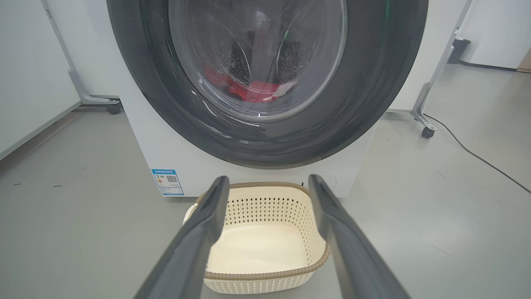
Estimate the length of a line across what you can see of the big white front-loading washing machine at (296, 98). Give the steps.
Physical span ≈ 49.8 cm
Opposite edges: (120, 98), (393, 98)
Apparent span = 393 - 120 = 273 px
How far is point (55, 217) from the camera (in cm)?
55.7
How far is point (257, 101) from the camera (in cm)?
41.5
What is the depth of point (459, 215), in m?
0.59
